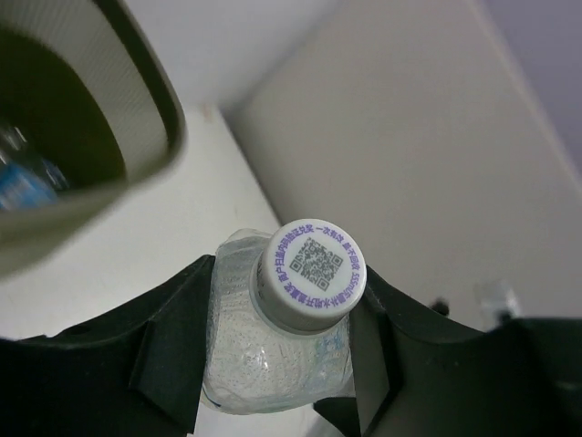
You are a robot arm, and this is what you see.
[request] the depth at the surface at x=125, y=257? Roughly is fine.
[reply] 56 centimeters
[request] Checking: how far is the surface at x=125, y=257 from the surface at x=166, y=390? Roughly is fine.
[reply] 53 centimeters
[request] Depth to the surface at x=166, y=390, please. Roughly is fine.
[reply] 9 centimeters
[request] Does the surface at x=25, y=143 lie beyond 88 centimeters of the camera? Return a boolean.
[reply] false
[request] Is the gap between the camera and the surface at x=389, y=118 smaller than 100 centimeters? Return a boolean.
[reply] true
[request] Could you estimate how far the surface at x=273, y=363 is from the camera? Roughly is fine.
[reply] 12 centimeters
